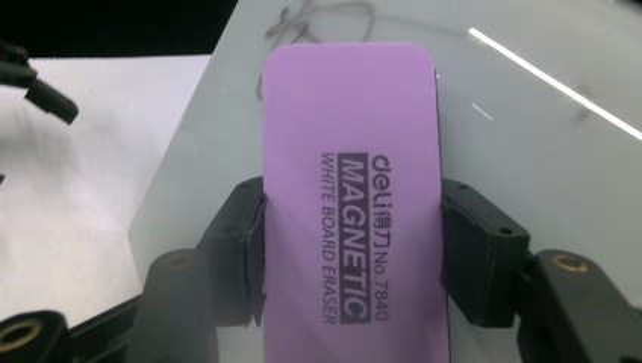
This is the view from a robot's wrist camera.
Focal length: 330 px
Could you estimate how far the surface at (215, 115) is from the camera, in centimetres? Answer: 19.9 cm.
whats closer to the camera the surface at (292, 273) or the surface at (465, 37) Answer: The surface at (292, 273).
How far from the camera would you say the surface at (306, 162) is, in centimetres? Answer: 9.0 cm.
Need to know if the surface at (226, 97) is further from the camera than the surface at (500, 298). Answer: Yes.
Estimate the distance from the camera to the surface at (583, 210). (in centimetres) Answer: 9.4 cm.
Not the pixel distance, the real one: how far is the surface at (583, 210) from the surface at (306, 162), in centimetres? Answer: 8.0 cm.
